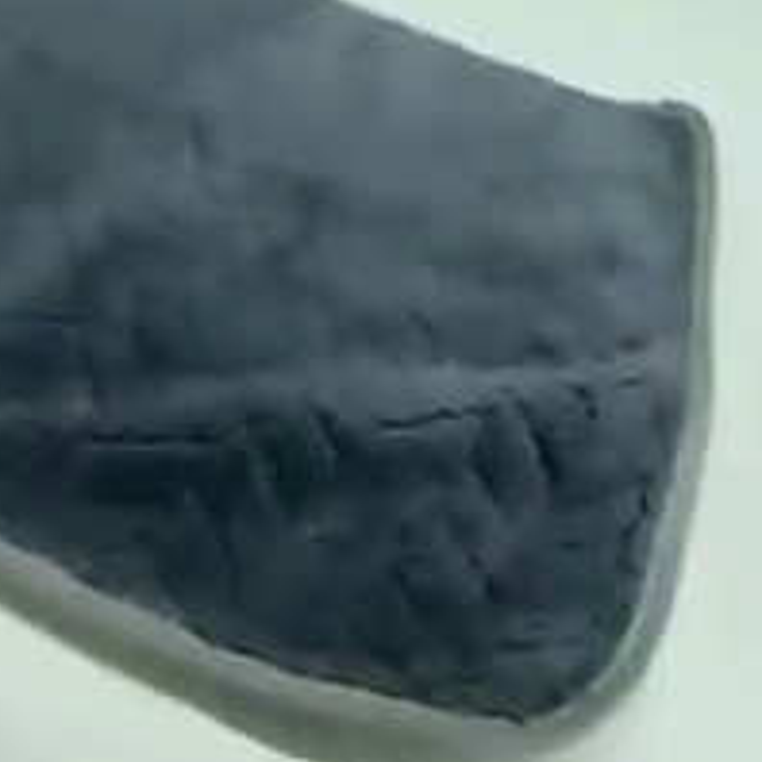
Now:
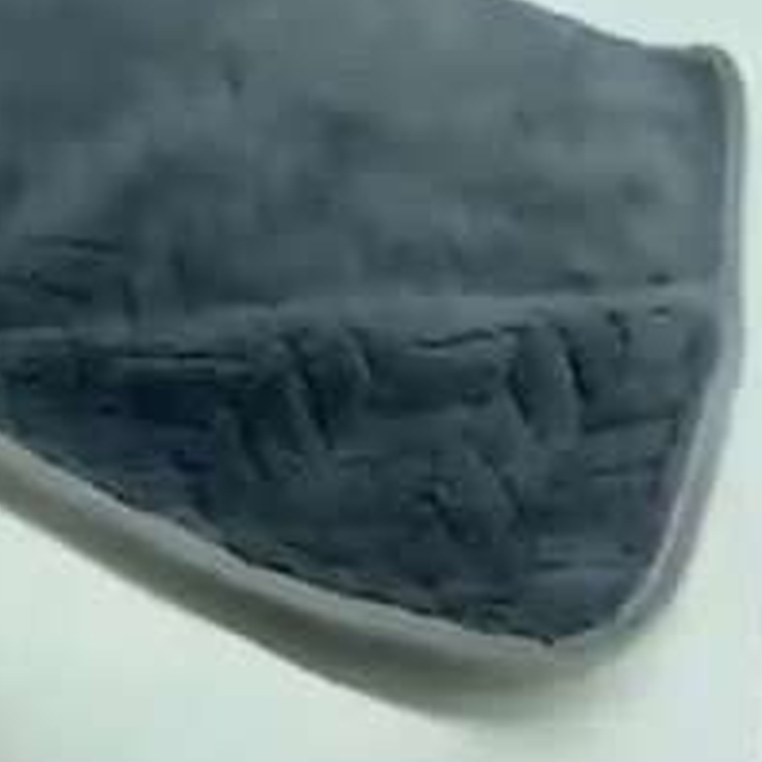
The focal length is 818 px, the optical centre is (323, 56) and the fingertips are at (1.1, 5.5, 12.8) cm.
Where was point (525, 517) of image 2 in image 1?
[494, 595]
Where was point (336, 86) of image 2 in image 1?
[306, 151]
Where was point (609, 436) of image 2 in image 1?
[579, 511]
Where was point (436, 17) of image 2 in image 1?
[408, 77]
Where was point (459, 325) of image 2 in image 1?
[424, 404]
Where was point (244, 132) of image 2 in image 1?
[213, 199]
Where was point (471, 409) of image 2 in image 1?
[437, 488]
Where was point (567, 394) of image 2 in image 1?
[534, 471]
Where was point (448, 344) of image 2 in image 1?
[412, 424]
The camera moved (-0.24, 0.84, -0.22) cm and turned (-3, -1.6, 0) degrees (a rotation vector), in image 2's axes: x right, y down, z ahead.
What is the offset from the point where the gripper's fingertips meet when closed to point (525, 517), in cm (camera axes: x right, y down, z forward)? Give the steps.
Match in image 1: (494, 595)
Lens distortion: too large to triangulate
Estimated depth ≈ 14.5 cm
Right of the camera ≈ 4.1 cm
Down from the camera ≈ 9.5 cm
Offset = (right, down, depth) - fingertips = (4.1, 9.5, 14.5) - (1.1, 5.5, 12.8) = (3.0, 4.0, 1.7) cm
Between the fingers? no
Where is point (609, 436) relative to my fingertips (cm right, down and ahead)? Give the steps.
Match in image 1: (579, 511)
Lens distortion: too large to triangulate
Estimated depth ≈ 16.7 cm
Right of the camera ≈ 6.6 cm
Down from the camera ≈ 8.8 cm
Offset = (right, down, depth) - fingertips = (6.6, 8.8, 16.7) - (1.1, 5.5, 12.8) = (5.5, 3.3, 3.9) cm
Between the fingers? no
